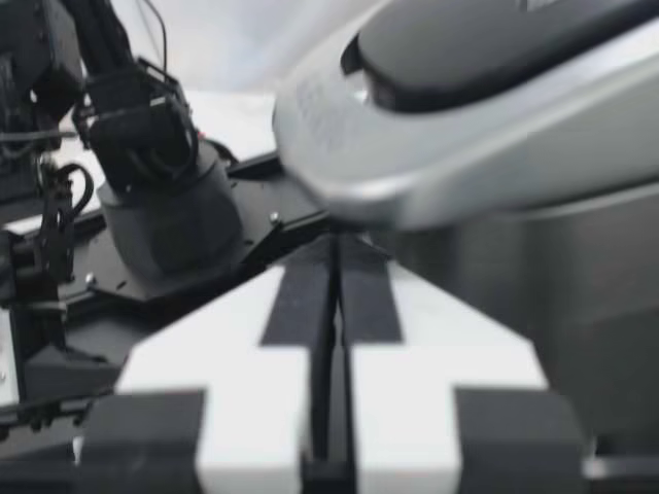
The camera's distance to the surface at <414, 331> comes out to 3.0 in.
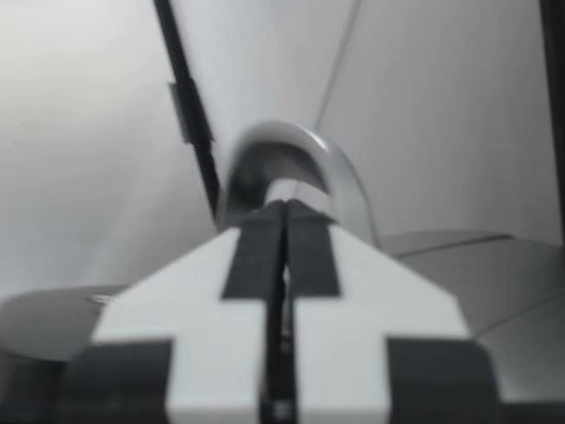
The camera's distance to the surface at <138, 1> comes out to 31.3 in.
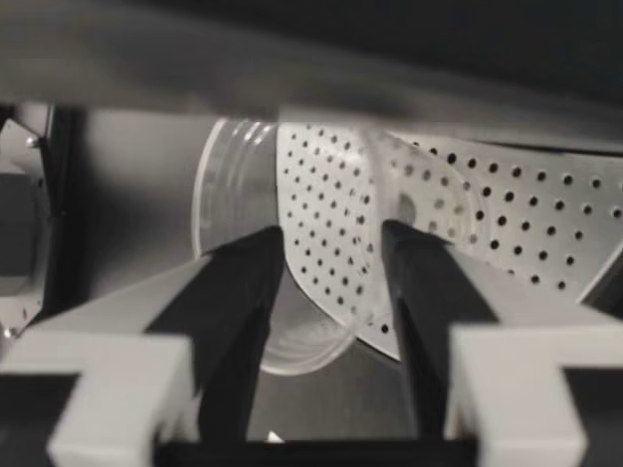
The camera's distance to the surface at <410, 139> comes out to 9.7 in.
